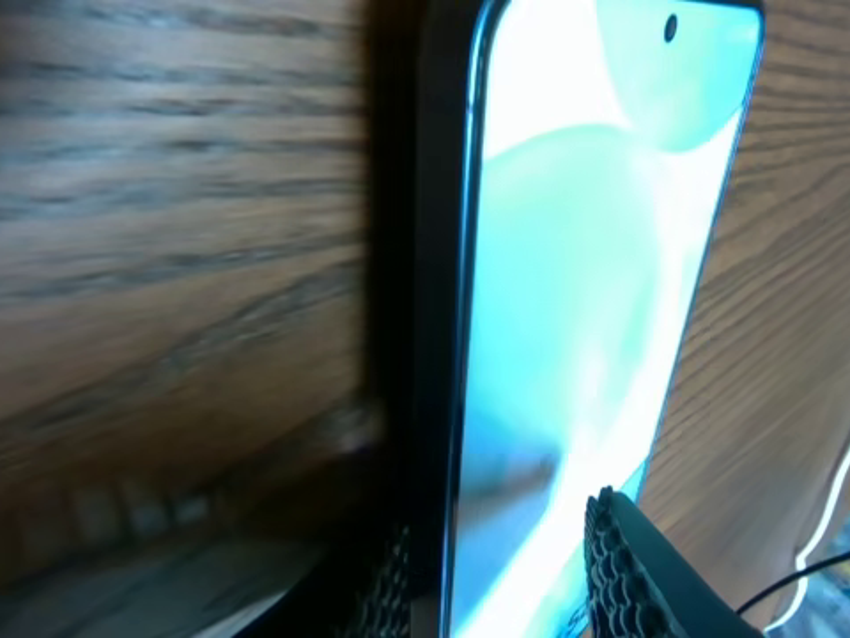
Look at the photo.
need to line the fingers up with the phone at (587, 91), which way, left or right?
right
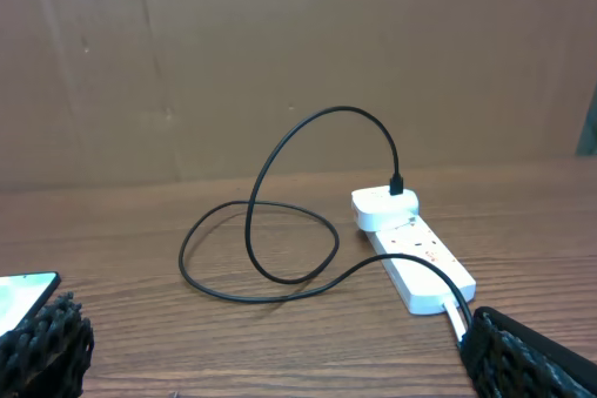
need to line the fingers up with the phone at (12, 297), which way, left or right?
left
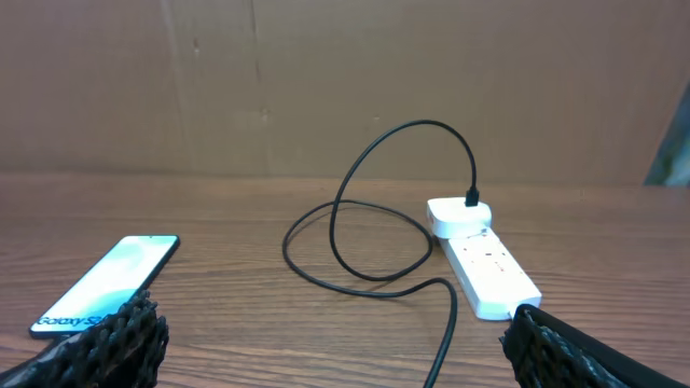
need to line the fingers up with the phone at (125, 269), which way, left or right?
left
